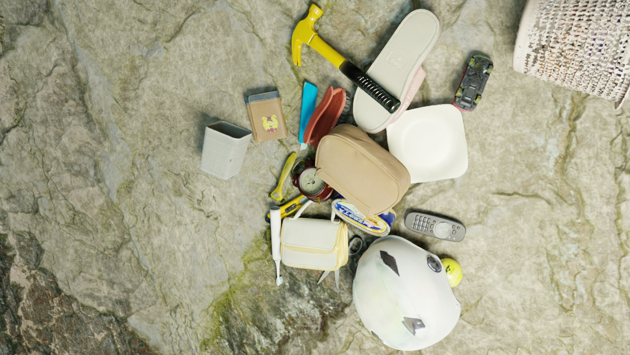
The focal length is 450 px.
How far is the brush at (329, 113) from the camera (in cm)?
100.7
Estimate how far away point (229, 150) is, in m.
1.051
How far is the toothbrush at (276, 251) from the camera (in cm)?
114.1
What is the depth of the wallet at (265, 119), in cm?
107.5
